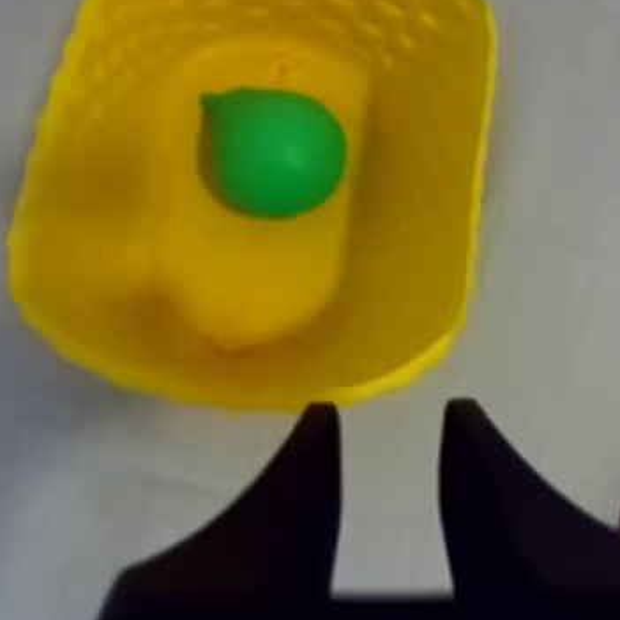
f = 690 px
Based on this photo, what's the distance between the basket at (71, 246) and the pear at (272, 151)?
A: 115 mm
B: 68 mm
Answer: A
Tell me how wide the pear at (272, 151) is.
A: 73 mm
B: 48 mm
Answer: A
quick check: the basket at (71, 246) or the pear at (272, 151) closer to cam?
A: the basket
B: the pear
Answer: A
